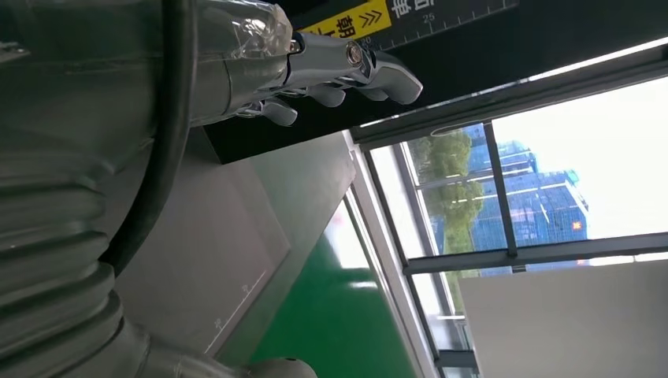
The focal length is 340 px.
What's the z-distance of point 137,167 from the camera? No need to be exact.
27 cm

